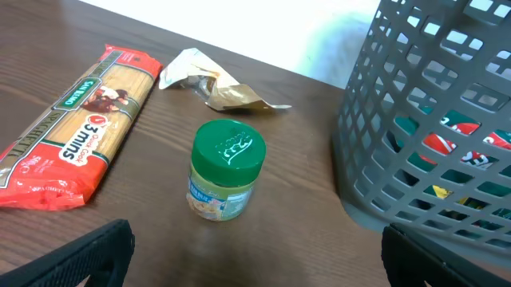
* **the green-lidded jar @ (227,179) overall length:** 10.1 centimeters
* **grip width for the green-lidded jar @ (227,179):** 5.9 centimeters
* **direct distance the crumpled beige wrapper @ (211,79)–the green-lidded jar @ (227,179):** 23.4 centimeters
